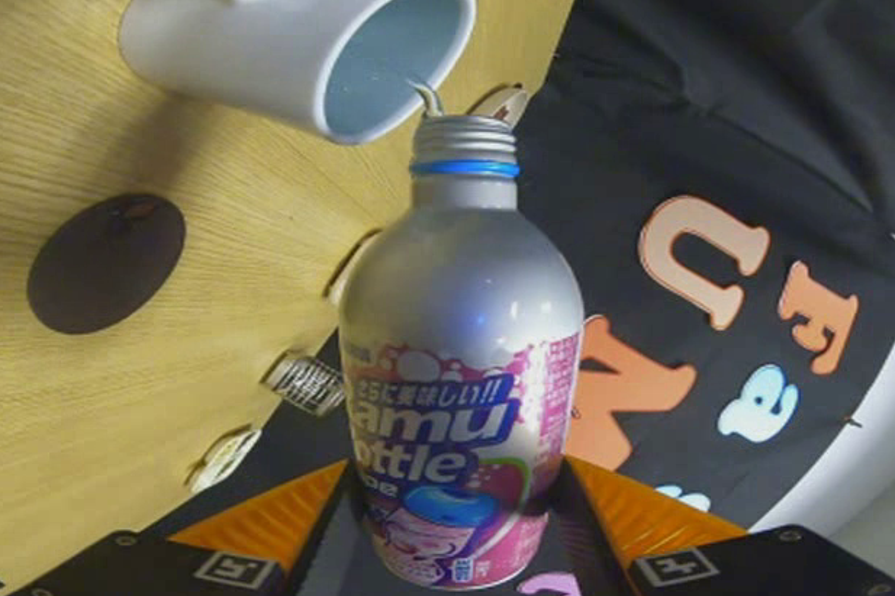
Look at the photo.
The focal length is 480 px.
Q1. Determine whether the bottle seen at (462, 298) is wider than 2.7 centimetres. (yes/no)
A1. Yes.

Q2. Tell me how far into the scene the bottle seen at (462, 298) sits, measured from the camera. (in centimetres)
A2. 10.1 centimetres, roughly.

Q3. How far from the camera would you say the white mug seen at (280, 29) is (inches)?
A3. It's about 3.9 inches away.

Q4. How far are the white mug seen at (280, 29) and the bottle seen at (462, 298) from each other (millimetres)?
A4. Estimated: 92 millimetres.

